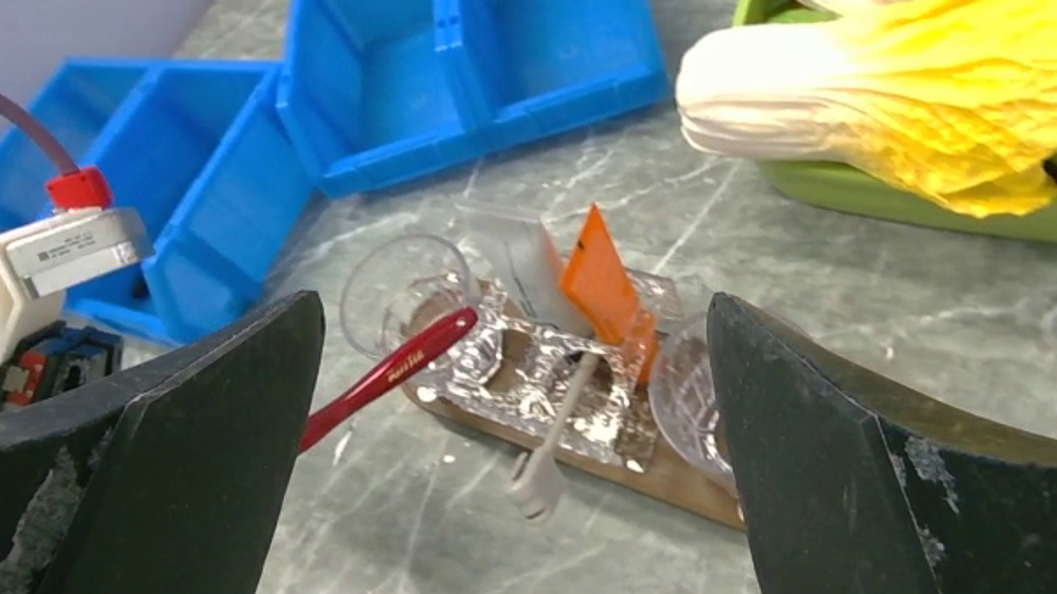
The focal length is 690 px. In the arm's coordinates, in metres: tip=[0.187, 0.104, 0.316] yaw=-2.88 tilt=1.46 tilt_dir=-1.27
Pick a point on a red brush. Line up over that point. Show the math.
Red brush: at (435, 342)
Going straight down, the gripper lands at: (703, 538)
Offset right in the picture ~ -0.094 m
Offset up in the picture ~ 0.064 m
Picture right, in the arm's axes = (cos(yaw), sin(yaw)) = (cos(-2.88), sin(-2.88)) = (-0.966, -0.259)
Picture up, in the arm's axes = (-sin(yaw), cos(yaw)) = (0.259, -0.966)
Move = offset right * picture right + offset up * picture up = -0.094 * (-0.966, -0.259) + 0.064 * (0.259, -0.966) = (0.107, -0.037) m
Target = tip + move = (0.187, 0.104) + (0.107, -0.037) = (0.294, 0.067) m
Length of the move = sqrt(0.107**2 + (-0.037)**2) = 0.113 m
Lined up before the move (within 0.02 m)? 0.113 >= 0.02, so no
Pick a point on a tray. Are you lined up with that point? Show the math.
Tray: at (824, 184)
Going straight down, the gripper lands at: (703, 538)
Offset right in the picture ~ 0.105 m
Offset up in the picture ~ 0.196 m
Picture right, in the arm's axes = (cos(yaw), sin(yaw)) = (cos(-2.88), sin(-2.88)) = (-0.966, -0.259)
Picture up, in the arm's axes = (-sin(yaw), cos(yaw)) = (0.259, -0.966)
Move = offset right * picture right + offset up * picture up = 0.105 * (-0.966, -0.259) + 0.196 * (0.259, -0.966) = (-0.051, -0.217) m
Target = tip + move = (0.187, 0.104) + (-0.051, -0.217) = (0.136, -0.113) m
Length of the move = sqrt((-0.051)**2 + (-0.217)**2) = 0.223 m
Lined up (within 0.02 m)? 0.223 >= 0.02, so no
